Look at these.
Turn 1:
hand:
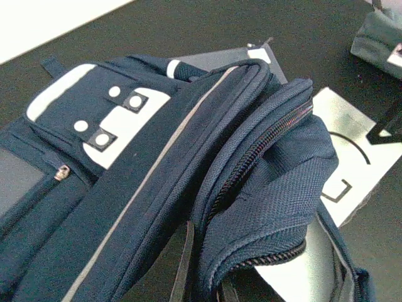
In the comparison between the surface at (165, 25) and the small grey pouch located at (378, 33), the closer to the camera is the small grey pouch located at (378, 33).
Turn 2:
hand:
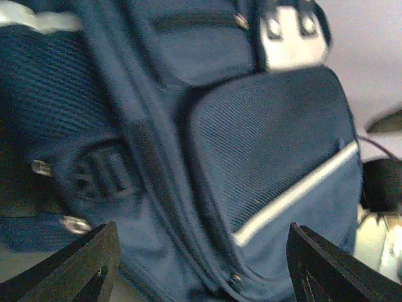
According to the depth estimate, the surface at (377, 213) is 38.3 cm from the camera.
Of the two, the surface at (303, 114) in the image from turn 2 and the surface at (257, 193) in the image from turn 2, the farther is the surface at (303, 114) in the image from turn 2.
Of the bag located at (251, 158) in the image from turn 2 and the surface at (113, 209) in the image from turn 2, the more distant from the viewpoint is the bag located at (251, 158) in the image from turn 2.
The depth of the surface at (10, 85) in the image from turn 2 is 12.8 cm.
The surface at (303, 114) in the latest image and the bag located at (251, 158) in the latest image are 9.0 cm apart.
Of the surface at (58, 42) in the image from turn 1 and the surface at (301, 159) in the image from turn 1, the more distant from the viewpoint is the surface at (58, 42) in the image from turn 1.
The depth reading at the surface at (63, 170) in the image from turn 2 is 13.9 cm.
